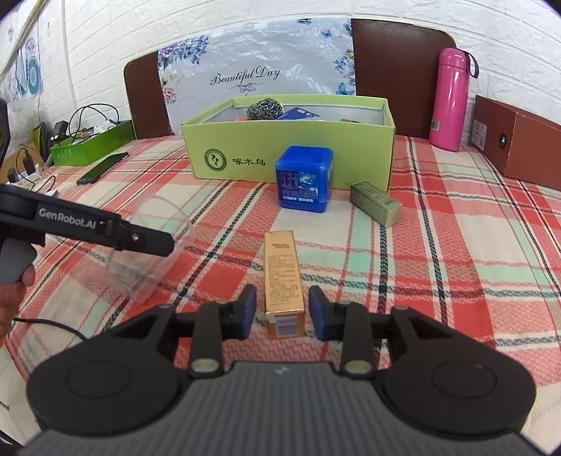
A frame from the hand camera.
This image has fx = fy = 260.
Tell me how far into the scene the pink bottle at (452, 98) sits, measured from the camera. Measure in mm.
345 millimetres
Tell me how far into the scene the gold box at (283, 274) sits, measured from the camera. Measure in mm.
155 millimetres
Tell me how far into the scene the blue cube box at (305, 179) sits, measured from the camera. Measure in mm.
262 millimetres
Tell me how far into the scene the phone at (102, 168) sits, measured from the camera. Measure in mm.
486 millimetres
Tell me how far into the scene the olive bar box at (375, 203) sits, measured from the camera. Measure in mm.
253 millimetres
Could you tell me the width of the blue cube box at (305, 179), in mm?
57 millimetres
